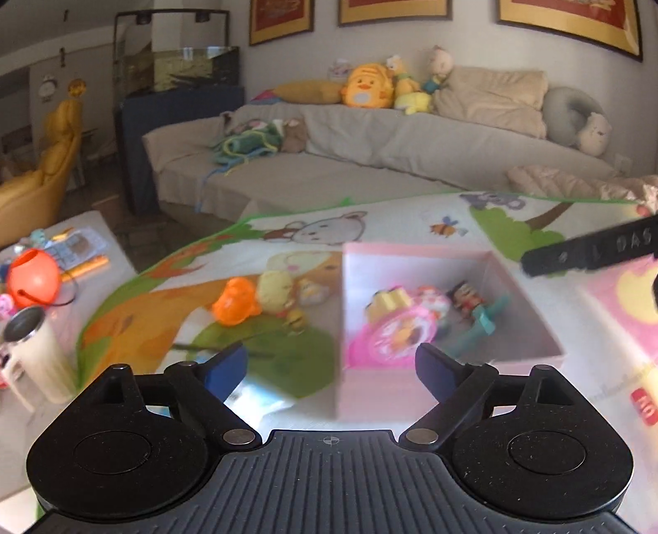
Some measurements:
- Kindly provide the distance between the spot at <361, 180> and the spot at <359, 22>. Report lengths in meters. Number only.
= 1.04
- Let me check the distance from the spot at <326, 481> to the spot at <206, 58>. Report lengths in meters. Number only.
= 2.71
- Is the spot at <359, 22> nearer to the camera than the spot at <326, 481>, or the other way round?
= spot at <326, 481>
- Checking: how far is the spot at <361, 180> from my camera right now in meters? Number only.
= 1.13
- What's the distance to the spot at <547, 121> from the camera position in meters? Number only.
= 0.84
- What distance separates the spot at <286, 95> from the spot at <547, 121> in meters? Number only.
= 1.37
- For my depth test, please say which of the spot at <206, 58> and the spot at <286, 95> is the farther object.
= spot at <206, 58>
- Tell me the distance from the camera to the spot at <78, 193>. Report lengths in meters. Number only.
= 2.61
